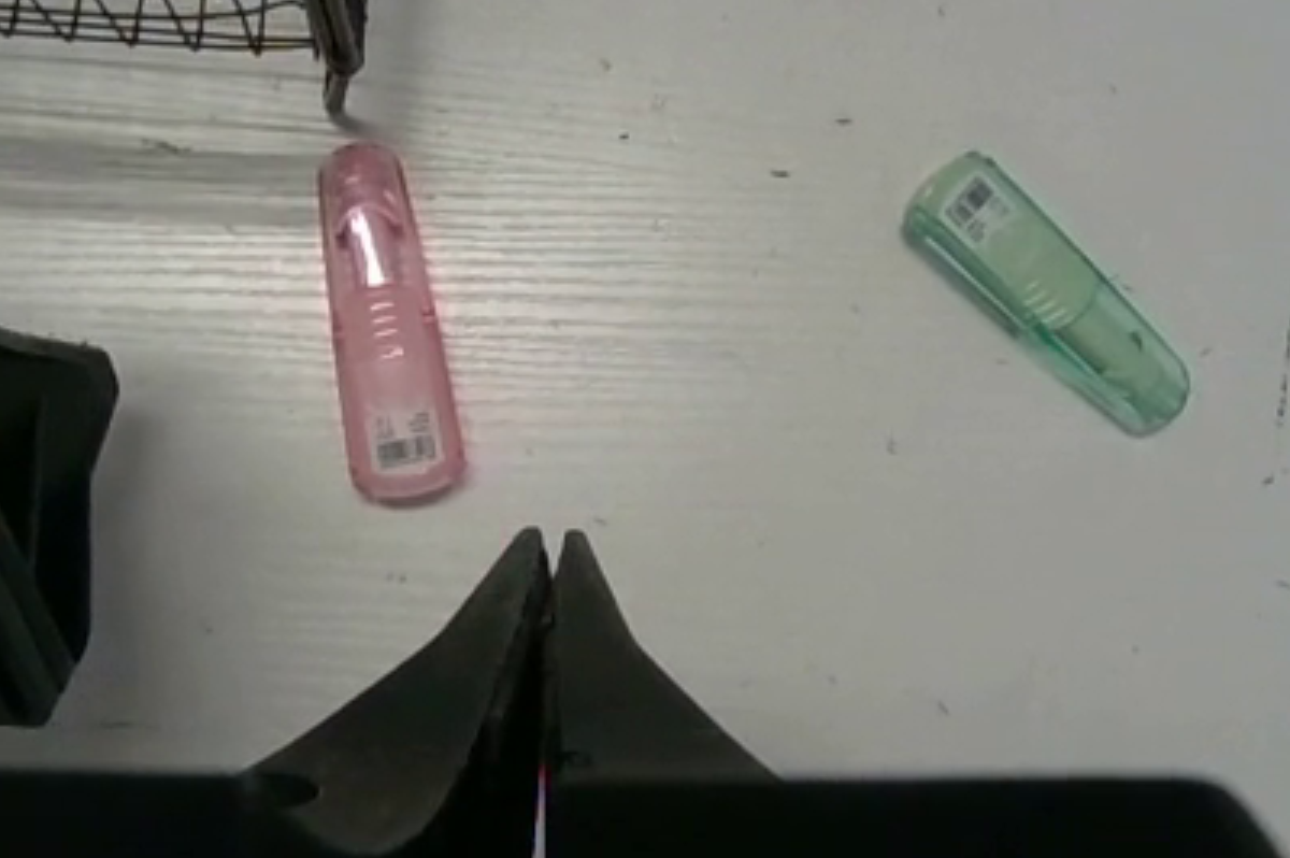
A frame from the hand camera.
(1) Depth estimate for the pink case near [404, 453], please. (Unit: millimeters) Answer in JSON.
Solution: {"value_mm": 292}
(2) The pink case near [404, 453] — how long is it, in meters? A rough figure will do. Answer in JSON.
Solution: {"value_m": 0.08}
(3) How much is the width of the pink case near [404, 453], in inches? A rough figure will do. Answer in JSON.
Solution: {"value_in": 1}
